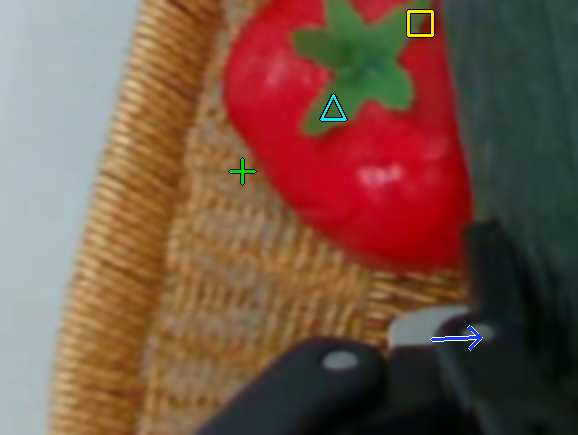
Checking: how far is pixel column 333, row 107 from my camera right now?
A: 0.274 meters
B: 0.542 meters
A
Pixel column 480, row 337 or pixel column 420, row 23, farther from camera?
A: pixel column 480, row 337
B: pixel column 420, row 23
B
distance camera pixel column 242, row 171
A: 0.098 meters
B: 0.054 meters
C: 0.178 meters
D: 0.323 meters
D
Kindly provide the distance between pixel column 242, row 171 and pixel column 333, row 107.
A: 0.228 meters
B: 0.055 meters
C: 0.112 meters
B
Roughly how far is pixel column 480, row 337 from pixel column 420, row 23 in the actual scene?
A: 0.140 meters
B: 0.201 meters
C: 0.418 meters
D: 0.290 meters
A
